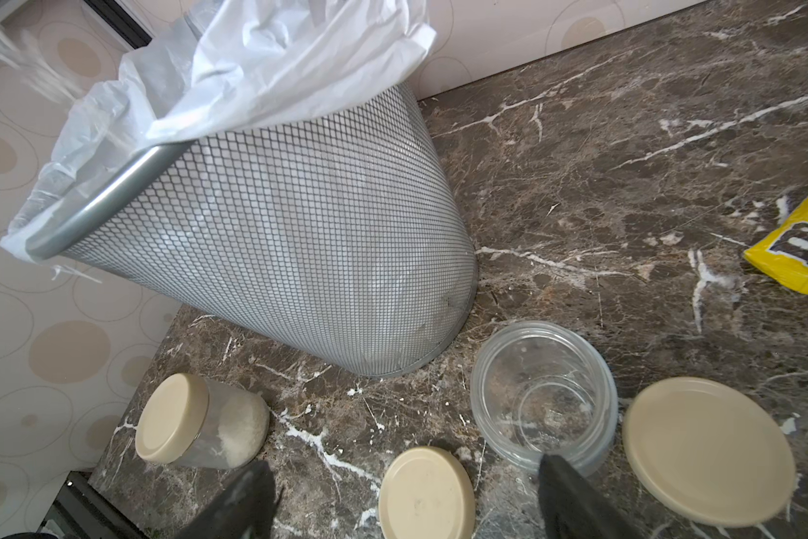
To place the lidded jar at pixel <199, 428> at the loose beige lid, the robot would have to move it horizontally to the right in the image.
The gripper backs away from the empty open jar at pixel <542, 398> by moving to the left.
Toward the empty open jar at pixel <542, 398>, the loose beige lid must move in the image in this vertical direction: up.
